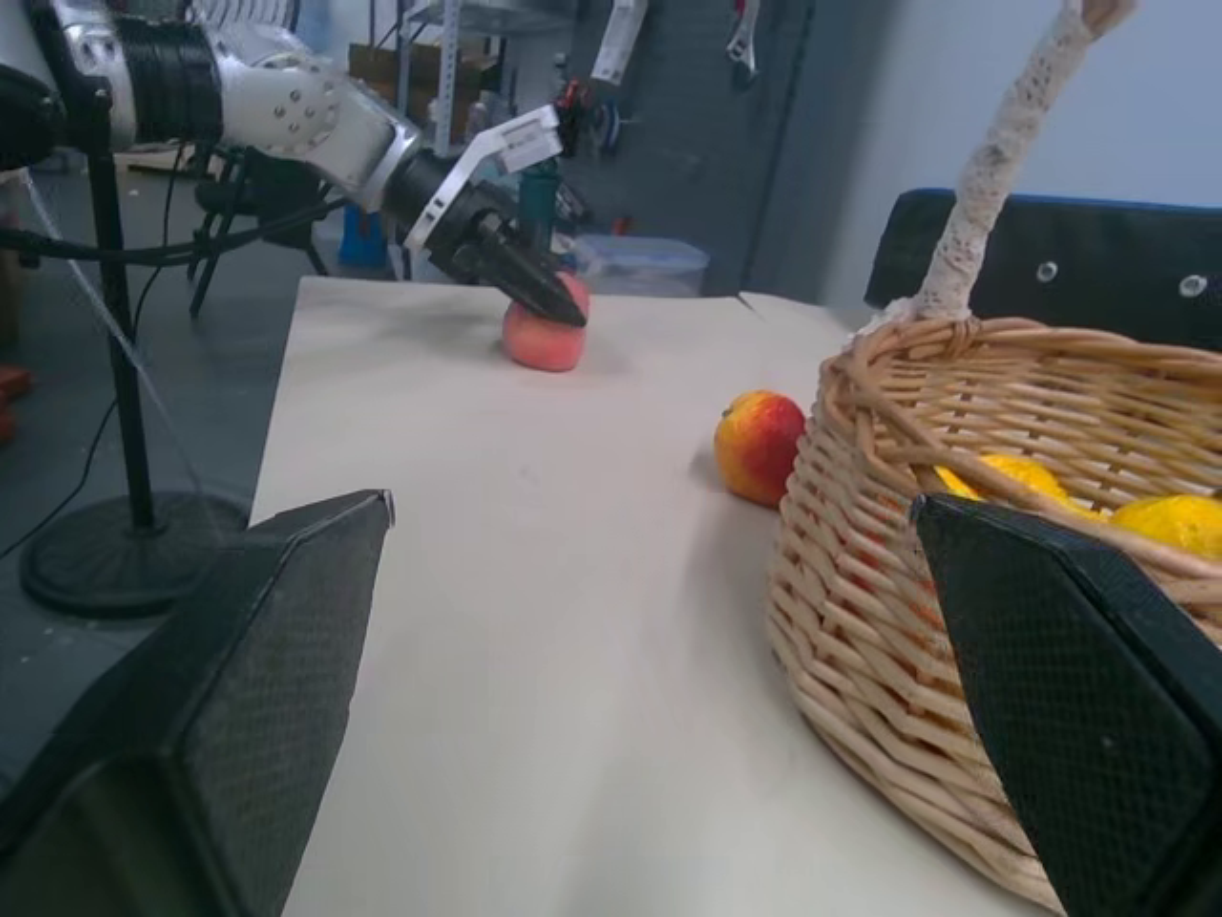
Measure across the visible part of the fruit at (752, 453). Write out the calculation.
Physical size ≈ 5.2 cm
Endpoints: (739, 494), (773, 393)
Apparent size = √((773 − 739)² + (494 − 393)²) = 107 px
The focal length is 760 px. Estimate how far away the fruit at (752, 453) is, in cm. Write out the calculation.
Depth = focal length × physical size / apparent size = 760 × 5.2 / 107 = 36.9 cm
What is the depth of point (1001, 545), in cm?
8.3
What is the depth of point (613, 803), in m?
0.21
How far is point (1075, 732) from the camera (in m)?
0.07
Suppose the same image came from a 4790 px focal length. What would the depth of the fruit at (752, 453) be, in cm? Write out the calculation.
Depth = focal length × physical size / apparent size = 4790 × 5.2 / 107 = 232.8 cm
